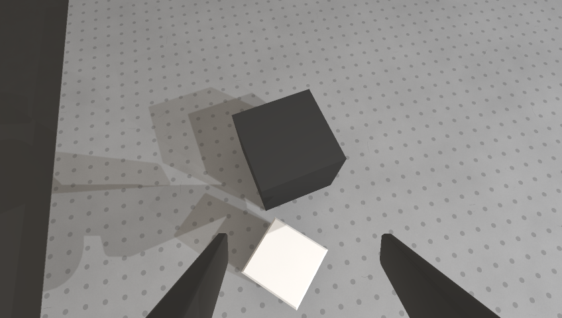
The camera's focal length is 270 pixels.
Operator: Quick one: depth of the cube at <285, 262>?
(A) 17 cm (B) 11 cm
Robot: A
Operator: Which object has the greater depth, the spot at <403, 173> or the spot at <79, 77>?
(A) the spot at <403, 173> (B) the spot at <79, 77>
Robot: B
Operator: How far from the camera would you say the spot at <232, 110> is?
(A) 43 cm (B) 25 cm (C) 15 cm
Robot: B
